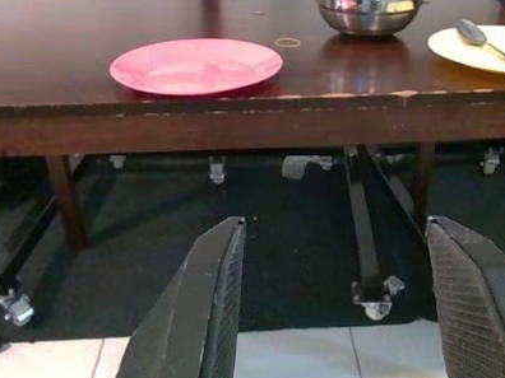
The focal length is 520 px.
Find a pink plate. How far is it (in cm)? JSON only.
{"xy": [184, 68], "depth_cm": 64.1}
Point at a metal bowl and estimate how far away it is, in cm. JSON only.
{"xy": [371, 7], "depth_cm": 70.7}
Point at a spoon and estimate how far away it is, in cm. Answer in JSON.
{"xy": [471, 32], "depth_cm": 70.6}
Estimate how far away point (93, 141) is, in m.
0.575
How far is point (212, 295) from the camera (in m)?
0.079
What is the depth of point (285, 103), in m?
0.558
